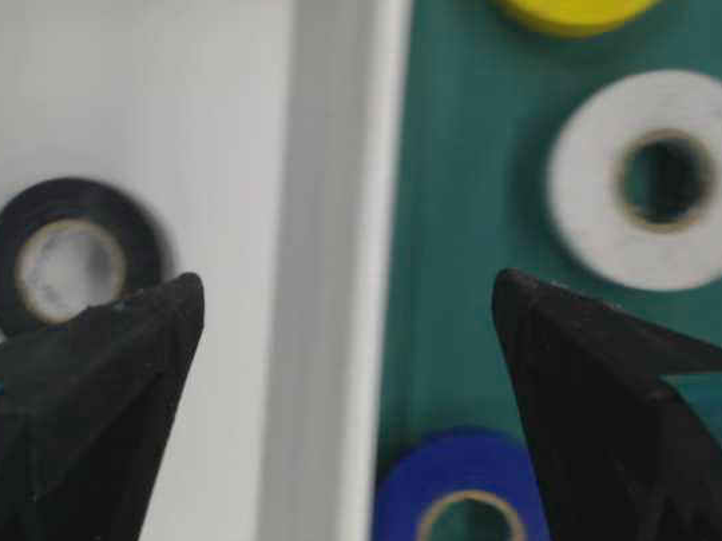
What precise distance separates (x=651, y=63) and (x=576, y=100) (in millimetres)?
30

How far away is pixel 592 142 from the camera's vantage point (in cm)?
29.8

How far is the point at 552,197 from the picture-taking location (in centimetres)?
29.9

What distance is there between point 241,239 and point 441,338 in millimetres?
84

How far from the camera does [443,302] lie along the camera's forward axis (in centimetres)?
31.9

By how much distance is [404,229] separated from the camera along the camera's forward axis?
1.045 ft

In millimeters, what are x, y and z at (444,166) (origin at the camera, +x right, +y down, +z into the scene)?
(31, -39, 318)

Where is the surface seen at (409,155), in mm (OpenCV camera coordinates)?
(18, -43, 318)

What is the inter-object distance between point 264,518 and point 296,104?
0.156 m

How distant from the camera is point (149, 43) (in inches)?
12.59

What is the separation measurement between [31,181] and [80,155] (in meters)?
0.022

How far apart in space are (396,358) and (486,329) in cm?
3.5

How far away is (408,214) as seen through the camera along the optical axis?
318 mm

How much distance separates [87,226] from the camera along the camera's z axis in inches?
11.72

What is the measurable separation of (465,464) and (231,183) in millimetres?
133

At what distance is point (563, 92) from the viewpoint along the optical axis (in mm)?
316

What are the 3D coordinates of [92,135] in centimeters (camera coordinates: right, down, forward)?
(-10.2, -5.1, 32.0)

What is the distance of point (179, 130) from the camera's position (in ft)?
1.049
